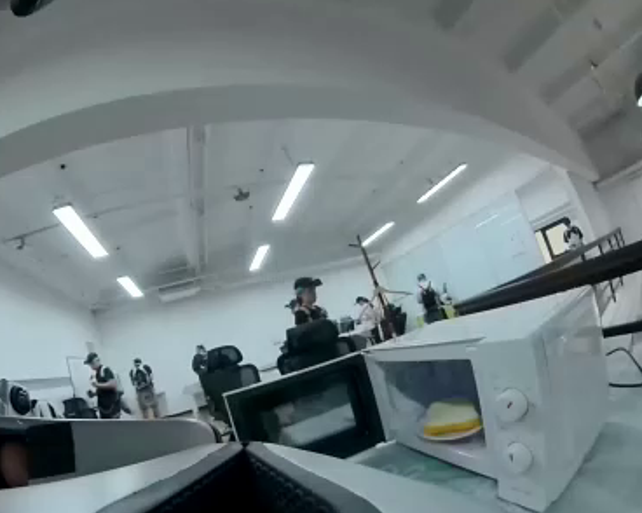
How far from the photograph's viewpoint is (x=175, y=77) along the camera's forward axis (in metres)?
0.963

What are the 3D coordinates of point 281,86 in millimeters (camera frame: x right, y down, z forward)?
(-147, -806, 1176)

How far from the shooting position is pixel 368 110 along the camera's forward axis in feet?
5.035

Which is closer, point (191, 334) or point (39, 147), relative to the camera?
point (39, 147)

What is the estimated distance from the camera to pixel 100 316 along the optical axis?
4137mm

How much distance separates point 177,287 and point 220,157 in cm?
308.1

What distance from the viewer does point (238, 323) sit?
4.946 meters

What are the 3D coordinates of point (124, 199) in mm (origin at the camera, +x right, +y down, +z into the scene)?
(-2460, -851, 2834)

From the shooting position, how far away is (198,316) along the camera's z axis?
188.09 inches

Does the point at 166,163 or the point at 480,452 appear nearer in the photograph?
the point at 480,452

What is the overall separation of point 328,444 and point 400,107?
69.61 inches

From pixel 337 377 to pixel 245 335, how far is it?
4.730 meters

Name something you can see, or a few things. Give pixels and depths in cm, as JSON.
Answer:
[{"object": "food", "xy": [452, 419], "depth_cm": 44.8}]

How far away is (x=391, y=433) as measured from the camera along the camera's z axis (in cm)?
55.7

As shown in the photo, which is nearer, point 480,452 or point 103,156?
point 480,452

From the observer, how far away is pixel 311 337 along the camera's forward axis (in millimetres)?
1517

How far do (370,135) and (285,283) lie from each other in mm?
3269

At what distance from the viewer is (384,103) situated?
1.520 metres
